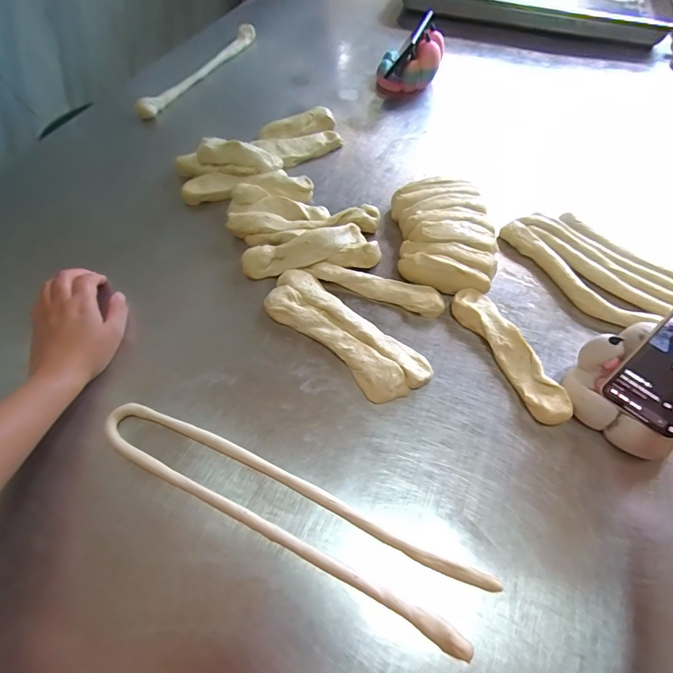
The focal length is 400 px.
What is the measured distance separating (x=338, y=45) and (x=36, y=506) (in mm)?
901

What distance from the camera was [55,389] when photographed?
0.38 meters

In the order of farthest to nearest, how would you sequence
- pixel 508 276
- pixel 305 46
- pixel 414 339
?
pixel 305 46, pixel 508 276, pixel 414 339

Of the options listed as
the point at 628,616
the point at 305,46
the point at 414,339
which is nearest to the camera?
the point at 628,616

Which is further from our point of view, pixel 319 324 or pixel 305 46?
pixel 305 46

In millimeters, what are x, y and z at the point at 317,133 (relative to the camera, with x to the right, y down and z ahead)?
(-30, -313, 618)

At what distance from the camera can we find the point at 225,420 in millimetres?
408

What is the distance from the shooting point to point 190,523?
357mm

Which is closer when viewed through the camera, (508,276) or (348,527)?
(348,527)

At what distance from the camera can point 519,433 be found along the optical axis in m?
0.40

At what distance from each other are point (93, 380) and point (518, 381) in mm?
443

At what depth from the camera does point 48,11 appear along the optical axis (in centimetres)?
79.1

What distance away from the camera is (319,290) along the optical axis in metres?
0.47

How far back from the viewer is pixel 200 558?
13.50 inches

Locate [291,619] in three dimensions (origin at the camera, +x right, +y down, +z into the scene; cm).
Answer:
(-3.6, 22.6, 31.9)

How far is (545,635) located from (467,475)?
0.419 feet

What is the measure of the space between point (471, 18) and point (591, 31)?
0.828ft

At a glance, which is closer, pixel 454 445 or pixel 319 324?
pixel 454 445

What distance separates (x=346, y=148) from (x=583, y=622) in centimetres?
63.0

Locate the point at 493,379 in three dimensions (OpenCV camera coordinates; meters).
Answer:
(0.169, 0.046, 0.431)

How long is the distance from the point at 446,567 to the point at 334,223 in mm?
392

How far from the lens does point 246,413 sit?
409 millimetres

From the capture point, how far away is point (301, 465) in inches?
15.07
